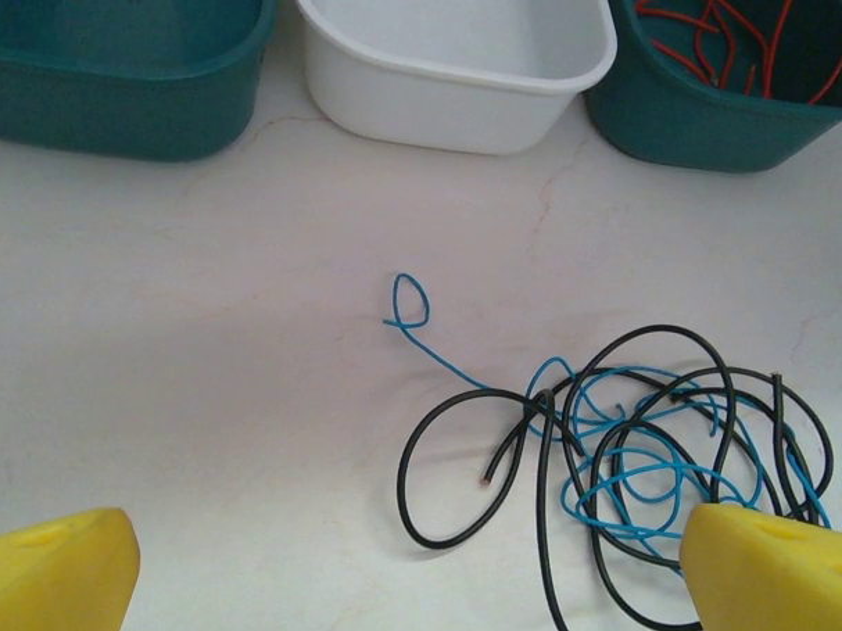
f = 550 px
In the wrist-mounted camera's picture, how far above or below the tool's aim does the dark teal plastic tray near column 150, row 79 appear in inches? up by 2.7
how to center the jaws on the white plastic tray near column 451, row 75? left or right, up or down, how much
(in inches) right by 0.8 / up by 2.8
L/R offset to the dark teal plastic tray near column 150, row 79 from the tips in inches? left by 3.8
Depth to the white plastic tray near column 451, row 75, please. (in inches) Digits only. 9.5
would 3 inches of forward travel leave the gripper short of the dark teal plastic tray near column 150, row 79 Yep.
